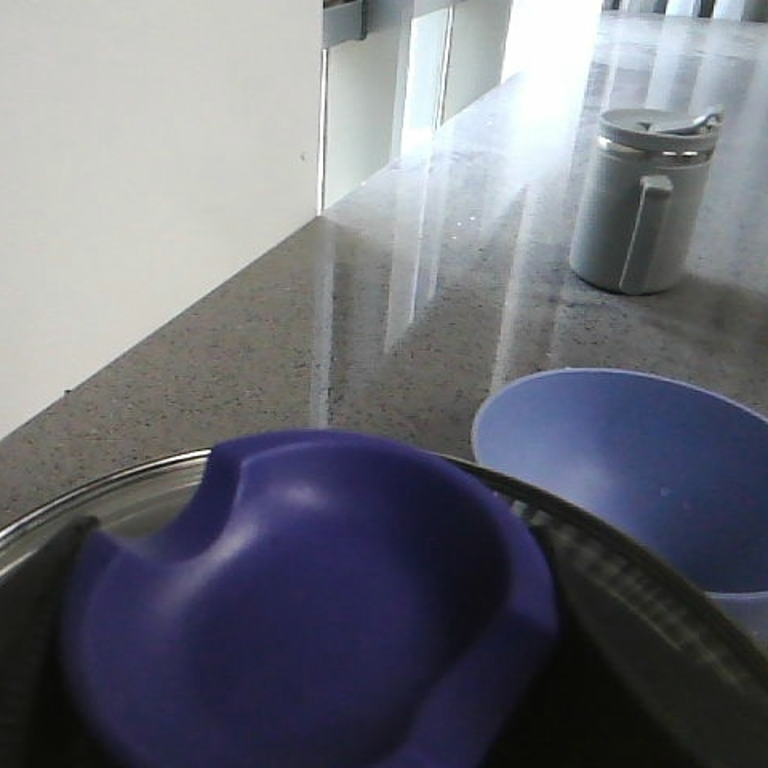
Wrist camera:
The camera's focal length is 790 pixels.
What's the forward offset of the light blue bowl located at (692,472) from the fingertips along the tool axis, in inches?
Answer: Something like 9.7 inches.
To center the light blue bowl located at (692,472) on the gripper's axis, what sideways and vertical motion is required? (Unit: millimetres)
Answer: Aligning the claw with the light blue bowl located at (692,472) in the tool frame takes 196 millimetres right and 122 millimetres down.
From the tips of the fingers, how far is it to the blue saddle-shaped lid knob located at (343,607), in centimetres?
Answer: The blue saddle-shaped lid knob located at (343,607) is 1.9 centimetres away.
